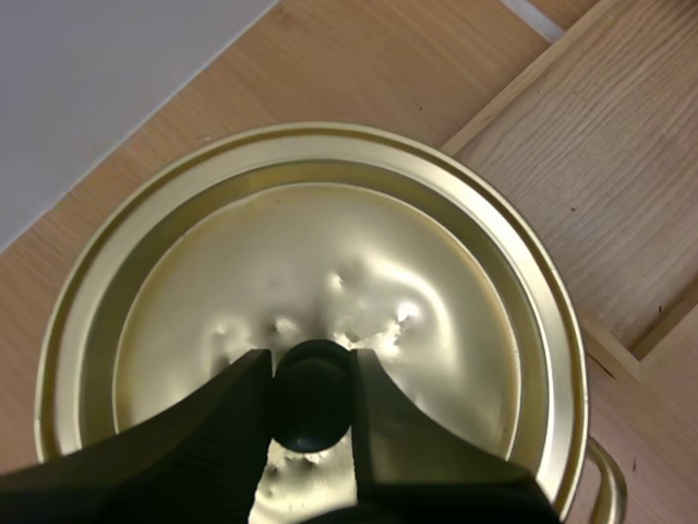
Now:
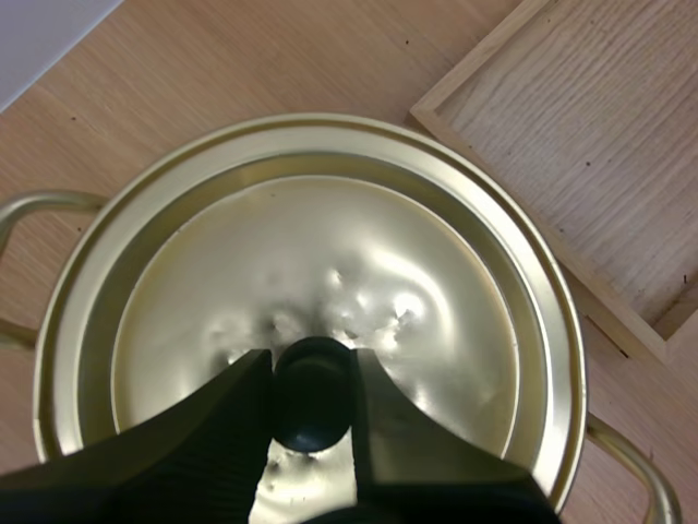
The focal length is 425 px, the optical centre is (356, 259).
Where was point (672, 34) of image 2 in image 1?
[644, 102]
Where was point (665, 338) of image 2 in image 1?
[639, 360]
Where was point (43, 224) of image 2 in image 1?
hidden
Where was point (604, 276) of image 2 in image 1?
[588, 305]
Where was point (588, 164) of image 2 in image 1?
[573, 210]
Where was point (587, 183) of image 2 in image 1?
[573, 226]
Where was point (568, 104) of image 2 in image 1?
[556, 159]
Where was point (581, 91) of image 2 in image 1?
[567, 148]
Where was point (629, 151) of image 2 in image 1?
[609, 199]
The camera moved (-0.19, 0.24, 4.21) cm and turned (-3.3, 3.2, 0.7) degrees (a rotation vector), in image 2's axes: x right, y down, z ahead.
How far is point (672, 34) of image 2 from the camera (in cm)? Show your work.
Same point in image 1: (644, 102)
Lens distortion: small
With the camera's turn undone = (644, 102) rotated by (3.3, -3.2, -0.7) degrees = (615, 76)
Parallax in x = 615 − 672 = -57 px
Pixels from centre = 615 − 356 = 259 px
Depth = (focal length × move right − pixels from centre × move ahead) ÷ parallax = (425 × (-0.19) − 259 × 4.21) ÷ (-57) = (-80.75 − 1090.39) ÷ (-57) = -1171.14 ÷ (-57) = 20.5 cm
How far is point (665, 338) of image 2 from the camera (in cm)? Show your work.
Same point in image 1: (639, 360)
Lens distortion: small
With the camera's turn undone = (639, 360) rotated by (3.3, -3.2, -0.7) degrees = (604, 328)
Parallax in x = 604 − 665 = -61 px
Pixels from centre = 604 − 356 = 248 px
Depth = (focal length × move right − pixels from centre × move ahead) ÷ parallax = (425 × (-0.19) − 248 × 4.21) ÷ (-61) = (-80.75 − 1044.08) ÷ (-61) = -1124.83 ÷ (-61) = 18.4 cm
